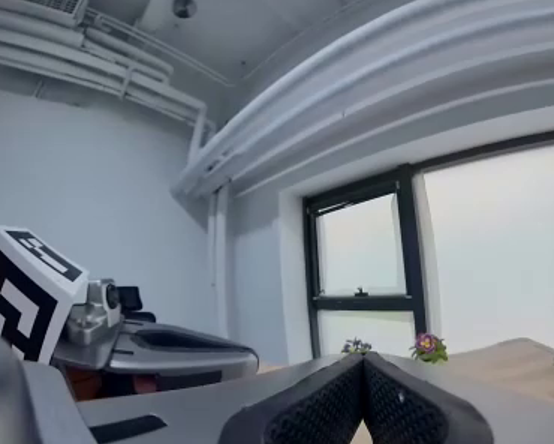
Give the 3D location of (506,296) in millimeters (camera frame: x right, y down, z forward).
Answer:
(1227, 405, 764)

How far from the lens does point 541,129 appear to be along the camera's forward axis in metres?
0.630

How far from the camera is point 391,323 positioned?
128.8 centimetres

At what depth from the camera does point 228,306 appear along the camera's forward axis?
6.998 ft

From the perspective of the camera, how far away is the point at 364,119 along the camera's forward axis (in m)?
1.297

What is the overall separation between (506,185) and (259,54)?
266.4 centimetres

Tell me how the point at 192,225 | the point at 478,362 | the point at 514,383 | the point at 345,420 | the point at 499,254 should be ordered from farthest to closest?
the point at 192,225, the point at 499,254, the point at 478,362, the point at 514,383, the point at 345,420

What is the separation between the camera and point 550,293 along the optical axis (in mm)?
563

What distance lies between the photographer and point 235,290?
2235 millimetres

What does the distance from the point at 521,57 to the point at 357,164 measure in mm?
1110

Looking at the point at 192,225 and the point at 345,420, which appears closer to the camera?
the point at 345,420

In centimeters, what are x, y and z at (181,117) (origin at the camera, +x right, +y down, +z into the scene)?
(-107.0, -110.4, 246.8)

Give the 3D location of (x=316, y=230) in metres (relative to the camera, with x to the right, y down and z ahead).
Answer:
(0.332, 0.069, 1.928)

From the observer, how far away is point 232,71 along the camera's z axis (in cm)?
258.9

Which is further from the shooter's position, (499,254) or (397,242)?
(397,242)

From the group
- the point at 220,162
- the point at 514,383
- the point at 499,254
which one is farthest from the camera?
the point at 220,162

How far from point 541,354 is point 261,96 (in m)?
1.776

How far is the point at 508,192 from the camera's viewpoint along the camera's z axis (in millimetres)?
831

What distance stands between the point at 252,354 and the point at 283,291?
5.281ft

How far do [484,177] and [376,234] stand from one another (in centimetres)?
82.7

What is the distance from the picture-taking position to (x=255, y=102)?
1.294 meters

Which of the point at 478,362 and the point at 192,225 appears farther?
the point at 192,225

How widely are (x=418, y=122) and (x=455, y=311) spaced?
3.830 ft
